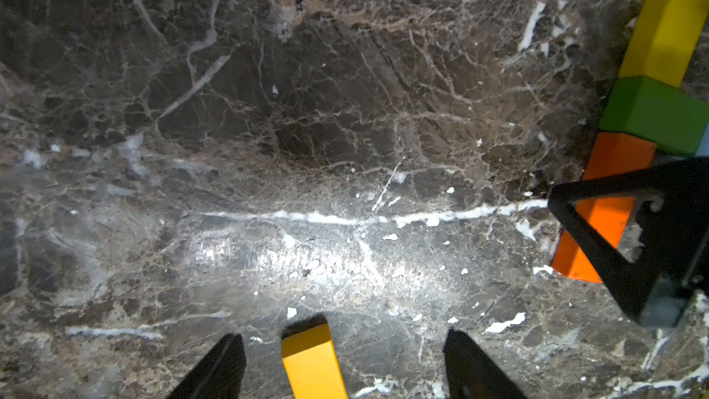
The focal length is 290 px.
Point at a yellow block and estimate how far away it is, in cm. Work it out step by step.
Location: (309, 353)
Endpoints: (295, 397), (342, 383)
Apparent size = sqrt((342 - 295)^2 + (397 - 383)^2) = 49 px
Real size: about 2.8 cm
Depth = focal length * real size / apparent size = 290 * 2.8 / 49 = 16.6 cm
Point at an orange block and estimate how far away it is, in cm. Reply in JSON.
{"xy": [623, 153], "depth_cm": 17.2}
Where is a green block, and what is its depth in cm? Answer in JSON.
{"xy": [648, 111], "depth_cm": 16.7}
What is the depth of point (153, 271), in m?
0.152
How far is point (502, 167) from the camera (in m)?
0.176
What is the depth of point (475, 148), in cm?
17.0
